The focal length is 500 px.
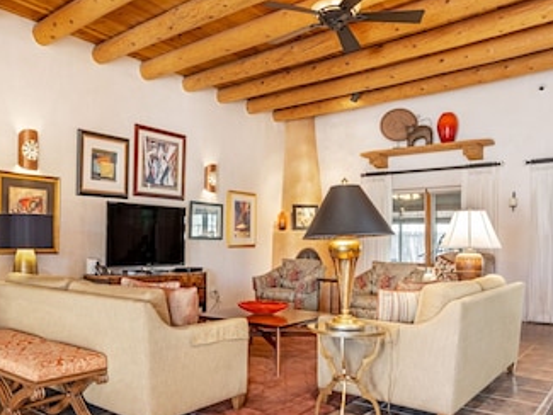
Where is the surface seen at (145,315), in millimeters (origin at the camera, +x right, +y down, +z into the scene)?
(-699, 574, 2561)

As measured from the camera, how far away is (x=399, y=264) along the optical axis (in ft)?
22.5

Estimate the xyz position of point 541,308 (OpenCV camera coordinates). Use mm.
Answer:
(3650, 1449, 7530)

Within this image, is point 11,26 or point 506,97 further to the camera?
point 506,97

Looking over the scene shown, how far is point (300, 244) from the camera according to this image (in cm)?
877

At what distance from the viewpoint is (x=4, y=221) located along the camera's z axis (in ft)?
13.9

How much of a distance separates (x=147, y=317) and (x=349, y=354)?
149 centimetres

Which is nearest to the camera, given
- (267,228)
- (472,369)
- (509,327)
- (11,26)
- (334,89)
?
(472,369)

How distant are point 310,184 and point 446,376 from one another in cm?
627

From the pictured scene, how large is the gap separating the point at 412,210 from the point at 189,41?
4.62m

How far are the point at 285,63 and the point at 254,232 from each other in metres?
3.04

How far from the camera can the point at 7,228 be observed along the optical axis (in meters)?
4.25

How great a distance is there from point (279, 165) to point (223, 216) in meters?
1.70

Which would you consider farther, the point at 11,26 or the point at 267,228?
the point at 267,228

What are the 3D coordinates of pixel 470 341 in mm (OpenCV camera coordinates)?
(1152, 820, 3186)

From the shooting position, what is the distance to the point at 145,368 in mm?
2562

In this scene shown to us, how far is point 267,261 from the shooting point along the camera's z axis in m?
8.82

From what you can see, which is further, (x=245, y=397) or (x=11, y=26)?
(x=11, y=26)

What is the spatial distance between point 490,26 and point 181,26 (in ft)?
10.3

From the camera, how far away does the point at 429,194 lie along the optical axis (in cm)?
854

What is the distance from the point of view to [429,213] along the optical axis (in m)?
8.52

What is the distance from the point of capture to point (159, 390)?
103 inches

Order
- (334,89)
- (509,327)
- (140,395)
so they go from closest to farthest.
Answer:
1. (140,395)
2. (509,327)
3. (334,89)
